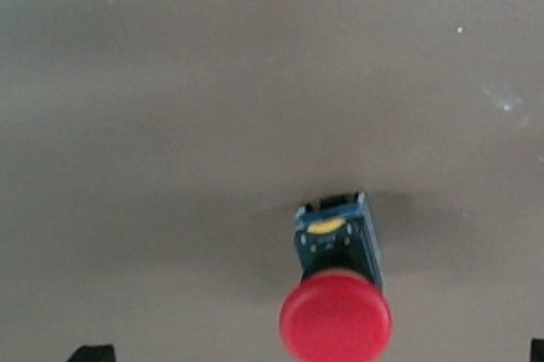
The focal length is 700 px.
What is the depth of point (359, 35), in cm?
28.5
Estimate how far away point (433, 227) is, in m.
0.310
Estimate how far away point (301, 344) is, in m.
0.240
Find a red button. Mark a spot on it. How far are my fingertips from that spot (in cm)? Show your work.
Where the fingertips would meet: pixel (327, 358), depth ~ 16.4 cm
Red button: pixel (335, 321), depth ~ 23.8 cm
Ahead = object depth - fingertip depth = 23.8 - 16.4 = 7.4 cm
Right of the fingertips ~ -0.2 cm
Down from the fingertips ~ 1.5 cm
Distance = sqrt(ahead**2 + right**2 + down**2) = sqrt(7.4**2 + (-0.2)**2 + 1.5**2) = 7.6 cm
